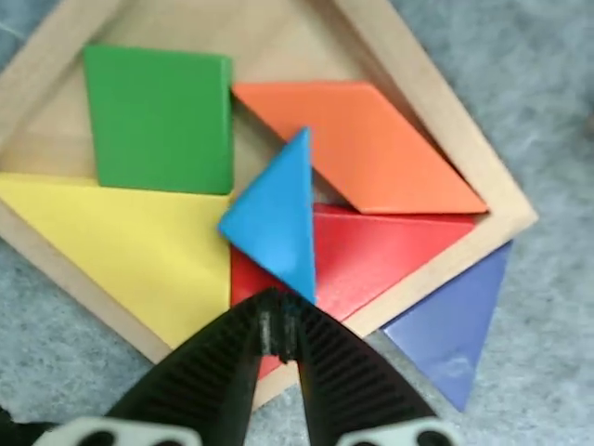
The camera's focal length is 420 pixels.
**With a horizontal ruler's zero at the left edge of the photo, which has the smaller reading, the yellow triangle at [139, 251] or the orange parallelogram?**
The yellow triangle

**Say the red triangle at [390, 246] is blown rightward. Does it drift toward the edge or the middle of the image?**
The edge

**Pushing the red triangle at [390, 246] away from the green square: right or left, camera view?**
Right

**If the yellow triangle at [139, 251] were dragged vertically to the bottom of the photo, would the bottom-left quarter contain it?**
Yes

**If a bug swapped left and right in a detector, which object would it wrongly call the left one, the small blue triangle at [274, 218] or the orange parallelogram?**
The orange parallelogram

**Suppose the photo fades out column by column, beginning on the right. Is the square wooden tray at [436, 139] gone before the middle of the picture?**
Yes

